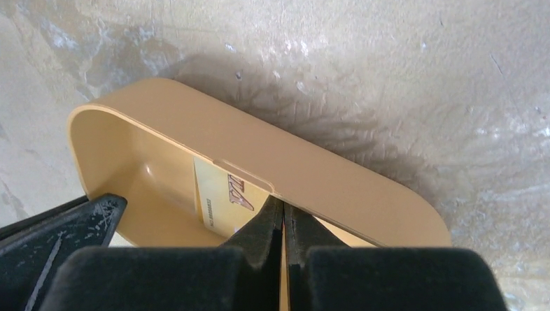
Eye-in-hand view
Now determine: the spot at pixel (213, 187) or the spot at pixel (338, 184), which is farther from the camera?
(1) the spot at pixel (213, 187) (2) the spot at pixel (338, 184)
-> 1
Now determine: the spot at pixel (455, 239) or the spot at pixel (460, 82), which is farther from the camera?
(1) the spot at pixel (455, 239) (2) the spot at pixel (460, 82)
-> 1
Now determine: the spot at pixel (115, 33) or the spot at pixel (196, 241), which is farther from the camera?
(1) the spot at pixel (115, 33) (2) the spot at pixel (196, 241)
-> 2
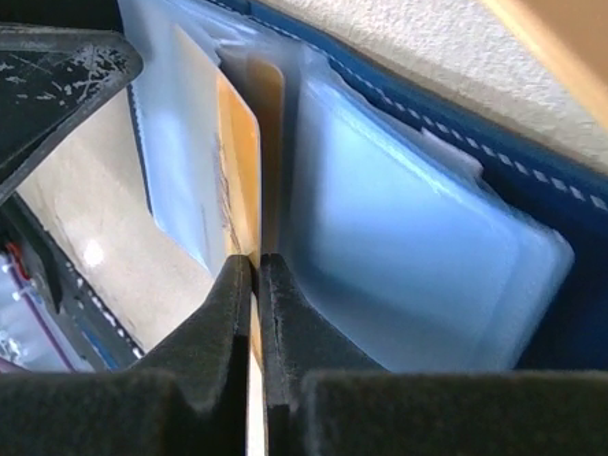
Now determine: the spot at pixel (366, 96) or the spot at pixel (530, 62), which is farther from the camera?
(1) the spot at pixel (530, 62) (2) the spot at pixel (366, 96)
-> 2
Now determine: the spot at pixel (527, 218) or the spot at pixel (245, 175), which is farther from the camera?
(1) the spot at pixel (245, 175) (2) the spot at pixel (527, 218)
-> 1
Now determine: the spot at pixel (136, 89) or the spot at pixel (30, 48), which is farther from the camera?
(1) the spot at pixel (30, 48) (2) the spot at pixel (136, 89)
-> 2
